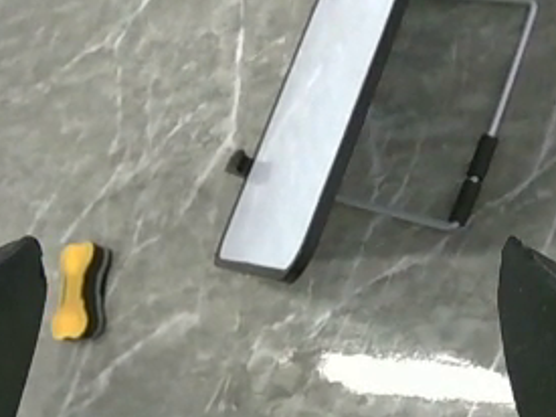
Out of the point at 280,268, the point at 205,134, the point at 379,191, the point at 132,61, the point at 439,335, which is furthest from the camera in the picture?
the point at 132,61

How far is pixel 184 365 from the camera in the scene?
54.4cm

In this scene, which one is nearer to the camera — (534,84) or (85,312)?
(534,84)

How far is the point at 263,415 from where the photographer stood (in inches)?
19.56

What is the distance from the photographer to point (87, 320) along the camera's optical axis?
586mm

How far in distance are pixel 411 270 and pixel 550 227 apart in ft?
0.278

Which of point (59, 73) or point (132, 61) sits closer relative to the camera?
point (132, 61)

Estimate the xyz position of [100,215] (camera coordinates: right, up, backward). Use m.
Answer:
(-0.142, -0.005, -0.642)

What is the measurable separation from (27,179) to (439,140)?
1.290 ft

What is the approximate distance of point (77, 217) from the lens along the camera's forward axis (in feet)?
2.151

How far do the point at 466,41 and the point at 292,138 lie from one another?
14.5 cm

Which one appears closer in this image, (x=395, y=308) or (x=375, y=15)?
(x=375, y=15)

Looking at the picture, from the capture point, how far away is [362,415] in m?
0.460

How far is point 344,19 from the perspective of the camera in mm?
429

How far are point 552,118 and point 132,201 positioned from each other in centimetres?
32.6

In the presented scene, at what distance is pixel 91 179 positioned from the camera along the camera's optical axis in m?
0.661

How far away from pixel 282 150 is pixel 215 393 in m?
0.173

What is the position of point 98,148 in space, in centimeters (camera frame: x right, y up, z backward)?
(-15.1, 5.1, -66.8)

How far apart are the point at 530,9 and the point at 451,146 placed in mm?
98

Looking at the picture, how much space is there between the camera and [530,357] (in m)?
0.129

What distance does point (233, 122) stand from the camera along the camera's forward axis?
59.0 centimetres

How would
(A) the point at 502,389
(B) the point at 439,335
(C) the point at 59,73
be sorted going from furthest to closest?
(C) the point at 59,73 → (B) the point at 439,335 → (A) the point at 502,389

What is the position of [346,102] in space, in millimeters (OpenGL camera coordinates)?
(31, 47, -352)
